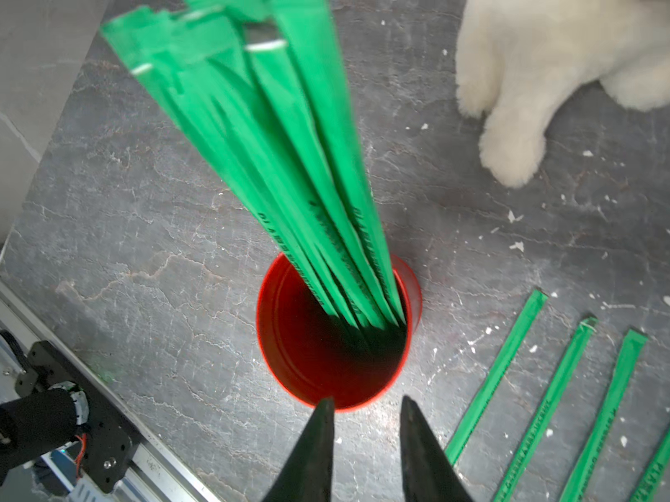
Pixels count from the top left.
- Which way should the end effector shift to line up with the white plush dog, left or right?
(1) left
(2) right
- 2
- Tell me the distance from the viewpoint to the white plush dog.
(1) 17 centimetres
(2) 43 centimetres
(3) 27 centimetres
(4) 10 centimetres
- 1
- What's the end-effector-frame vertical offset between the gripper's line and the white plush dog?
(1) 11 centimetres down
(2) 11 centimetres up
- 2
